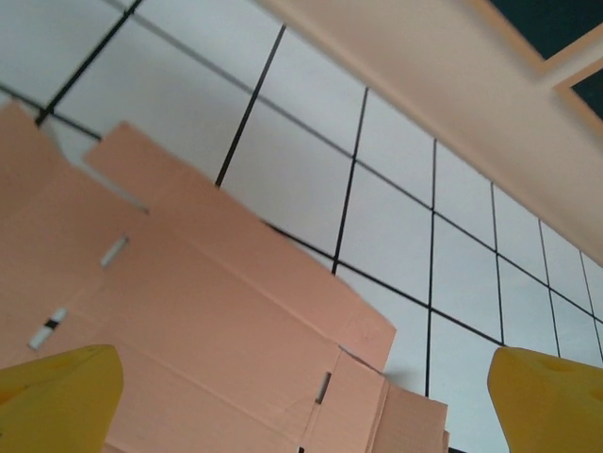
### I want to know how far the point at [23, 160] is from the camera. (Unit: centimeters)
18.2 cm

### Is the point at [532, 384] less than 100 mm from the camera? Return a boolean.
true

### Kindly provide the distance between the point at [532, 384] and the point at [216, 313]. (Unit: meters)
0.165 m

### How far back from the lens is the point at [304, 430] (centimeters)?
21.5 cm

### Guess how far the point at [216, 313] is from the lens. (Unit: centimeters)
21.1 cm

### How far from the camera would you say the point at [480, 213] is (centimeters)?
40.8 cm

